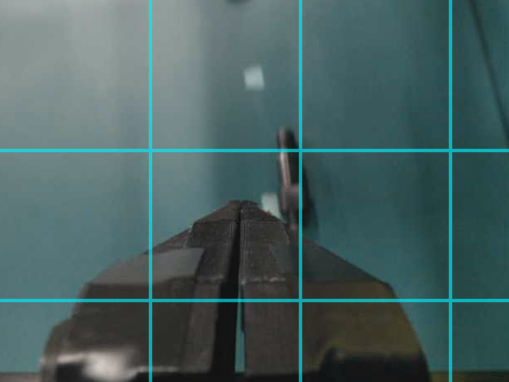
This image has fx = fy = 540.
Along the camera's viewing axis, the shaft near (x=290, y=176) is 32.2 centimetres out.
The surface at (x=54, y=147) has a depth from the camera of 34.5 centimetres.
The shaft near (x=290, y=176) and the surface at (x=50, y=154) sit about 15.5 centimetres from each other.
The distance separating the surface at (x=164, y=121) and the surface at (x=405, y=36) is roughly 16.2 centimetres.
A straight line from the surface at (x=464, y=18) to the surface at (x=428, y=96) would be 5.9 centimetres long.
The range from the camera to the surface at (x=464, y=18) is 34.3 centimetres.
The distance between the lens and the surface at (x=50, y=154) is 34.4 centimetres.
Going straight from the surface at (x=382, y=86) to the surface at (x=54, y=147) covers 21.2 centimetres.
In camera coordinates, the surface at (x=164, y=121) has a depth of 34.2 centimetres.
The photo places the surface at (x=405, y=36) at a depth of 34.3 centimetres.
